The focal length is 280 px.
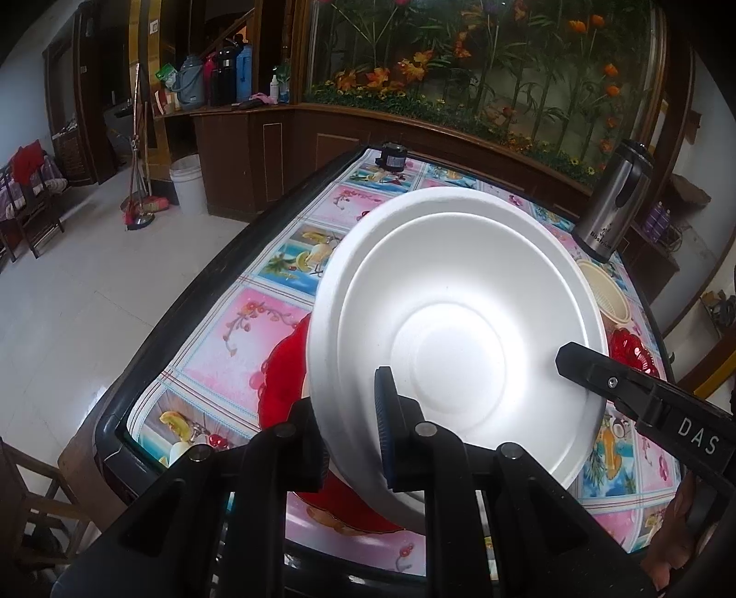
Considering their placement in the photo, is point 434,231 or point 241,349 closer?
point 434,231

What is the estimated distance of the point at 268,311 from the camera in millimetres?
299

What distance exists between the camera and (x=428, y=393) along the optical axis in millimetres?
136

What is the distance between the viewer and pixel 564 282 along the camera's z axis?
12.3 centimetres

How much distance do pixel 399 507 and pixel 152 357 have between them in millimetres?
279

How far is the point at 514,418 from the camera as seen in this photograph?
128 mm

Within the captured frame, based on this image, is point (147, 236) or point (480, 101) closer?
point (480, 101)

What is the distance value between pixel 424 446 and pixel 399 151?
61.6 centimetres

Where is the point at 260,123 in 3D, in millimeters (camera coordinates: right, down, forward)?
(-484, -920, 1204)

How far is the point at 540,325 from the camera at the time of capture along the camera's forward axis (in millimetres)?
136

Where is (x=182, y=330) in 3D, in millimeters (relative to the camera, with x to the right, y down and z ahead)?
(-186, 32, 267)

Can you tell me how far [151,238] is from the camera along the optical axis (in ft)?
4.930

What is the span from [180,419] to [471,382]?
0.763 ft

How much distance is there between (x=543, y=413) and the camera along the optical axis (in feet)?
0.394

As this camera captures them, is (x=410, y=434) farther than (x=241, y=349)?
No

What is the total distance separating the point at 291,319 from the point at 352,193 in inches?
11.78

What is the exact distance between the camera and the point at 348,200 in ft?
1.557

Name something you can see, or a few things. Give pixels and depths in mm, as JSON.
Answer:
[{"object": "white bowl", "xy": [456, 341], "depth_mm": 145}]
